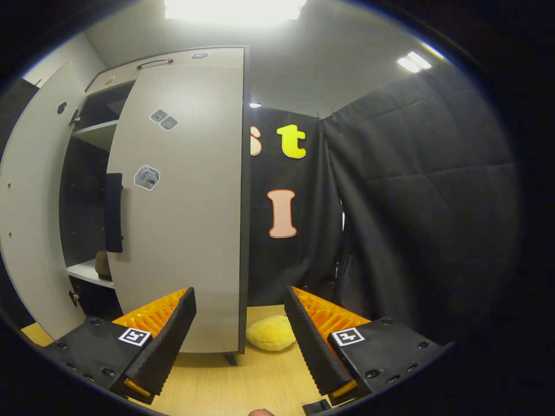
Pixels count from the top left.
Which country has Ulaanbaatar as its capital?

Ulaanbaatar is the capital of Mongolia.

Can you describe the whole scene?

A two-fingered gripper with orange and black fingers points toward a tall, light-coloured cabinet with one door open, showing shelves inside. Dark curtains hang behind and to the right, with colourful letters on them, and a fluffy yellow object lies on the floor. Bright lights shine from the ceiling.

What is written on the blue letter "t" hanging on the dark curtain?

The letter "t" is yellow-green rather than blue, and no writing can be seen on it.

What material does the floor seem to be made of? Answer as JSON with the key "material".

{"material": "wood"}

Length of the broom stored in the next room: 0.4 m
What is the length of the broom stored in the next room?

The broom stored in the next room is 0.4 m long.

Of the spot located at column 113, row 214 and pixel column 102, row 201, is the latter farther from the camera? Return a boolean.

True

